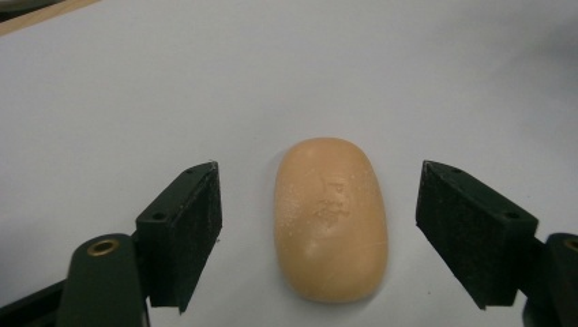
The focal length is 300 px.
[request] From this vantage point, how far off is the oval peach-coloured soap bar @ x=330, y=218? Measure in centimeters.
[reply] The oval peach-coloured soap bar @ x=330, y=218 sits about 14.4cm away.
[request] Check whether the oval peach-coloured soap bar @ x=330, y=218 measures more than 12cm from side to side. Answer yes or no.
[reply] No.
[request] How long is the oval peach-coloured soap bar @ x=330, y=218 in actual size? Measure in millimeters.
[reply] About 89mm, I think.
